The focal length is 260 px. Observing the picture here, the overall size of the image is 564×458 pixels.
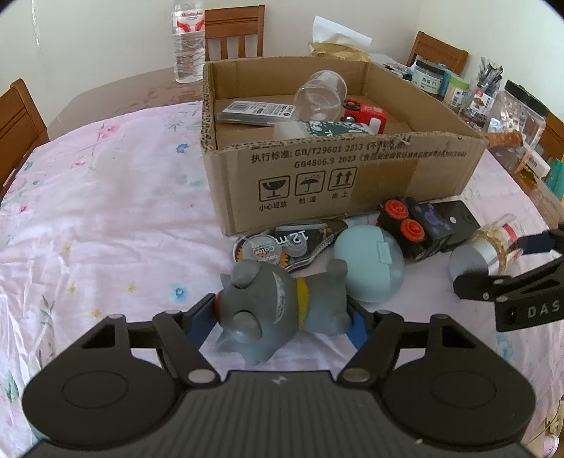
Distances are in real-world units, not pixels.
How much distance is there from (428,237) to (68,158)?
41.4 centimetres

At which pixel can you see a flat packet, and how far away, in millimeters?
(253, 110), 265 millimeters

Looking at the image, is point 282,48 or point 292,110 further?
point 282,48

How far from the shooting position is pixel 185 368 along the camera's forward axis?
0.203 feet

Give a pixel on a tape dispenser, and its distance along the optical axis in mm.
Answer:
(282, 245), 179 mm

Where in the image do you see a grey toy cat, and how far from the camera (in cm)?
[278,310], 11.7 cm

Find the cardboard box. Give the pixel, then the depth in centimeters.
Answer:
(353, 176), 17.4 centimeters

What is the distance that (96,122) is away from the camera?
0.310 m

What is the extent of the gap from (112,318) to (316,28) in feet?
1.972

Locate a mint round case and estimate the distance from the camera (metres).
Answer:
(368,267), 0.158 metres

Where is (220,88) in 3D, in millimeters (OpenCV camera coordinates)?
(-80, -204, 314)

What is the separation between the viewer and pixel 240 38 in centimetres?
93.4

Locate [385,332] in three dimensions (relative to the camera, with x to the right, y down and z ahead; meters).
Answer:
(0.036, 0.032, 0.080)

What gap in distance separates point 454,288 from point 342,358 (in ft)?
0.339

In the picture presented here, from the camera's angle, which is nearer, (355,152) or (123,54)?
(355,152)

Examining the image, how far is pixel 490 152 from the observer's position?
1.047ft

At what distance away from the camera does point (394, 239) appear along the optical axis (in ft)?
0.581

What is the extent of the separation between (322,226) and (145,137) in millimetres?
244

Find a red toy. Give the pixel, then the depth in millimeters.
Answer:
(363,115), 240 millimeters

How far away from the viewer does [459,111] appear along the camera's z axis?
442 mm

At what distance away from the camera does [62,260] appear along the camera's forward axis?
0.164 m

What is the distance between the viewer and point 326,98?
0.243m

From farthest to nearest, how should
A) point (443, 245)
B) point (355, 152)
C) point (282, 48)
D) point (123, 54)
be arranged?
point (282, 48), point (123, 54), point (443, 245), point (355, 152)
